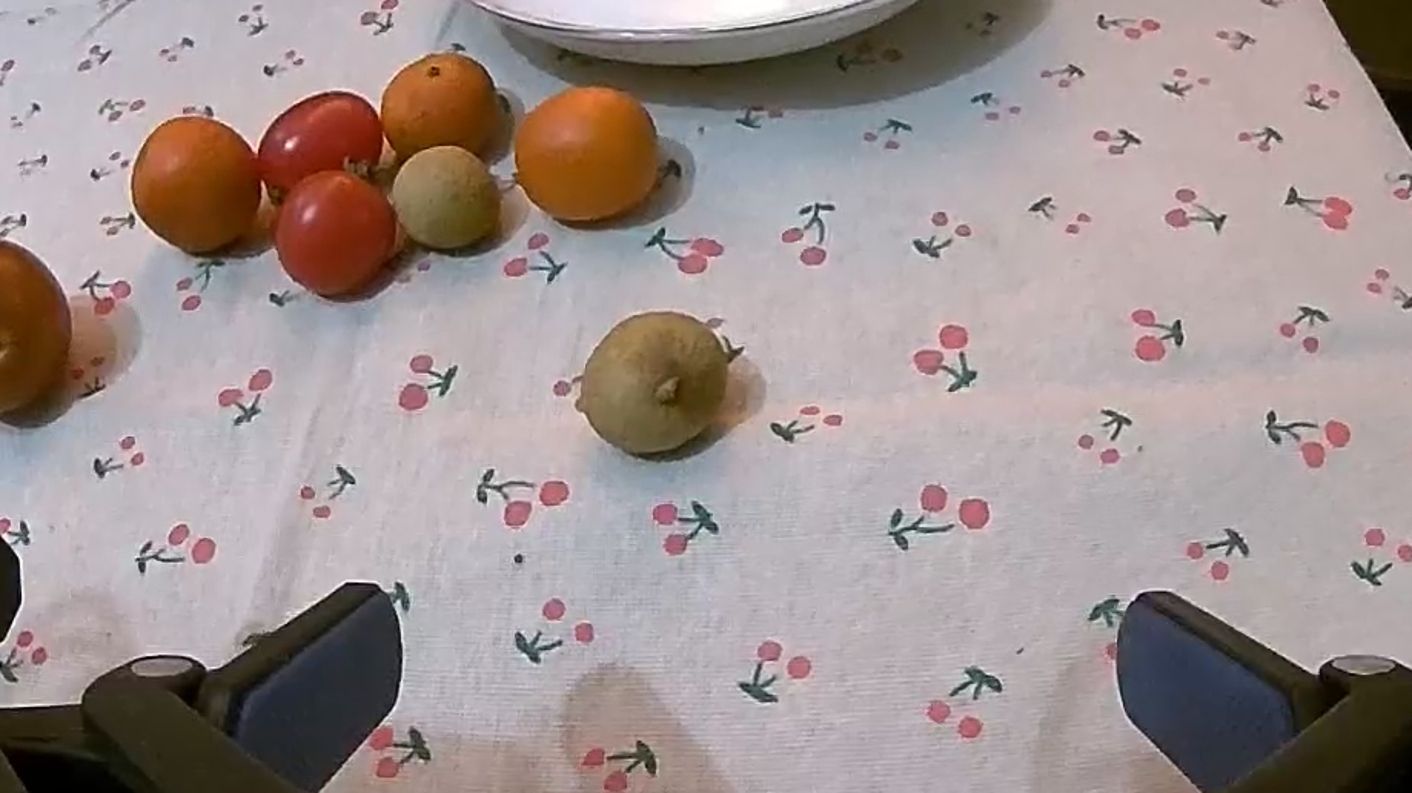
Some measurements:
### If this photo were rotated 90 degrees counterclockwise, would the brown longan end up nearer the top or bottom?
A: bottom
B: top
A

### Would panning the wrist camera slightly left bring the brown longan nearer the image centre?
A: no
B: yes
B

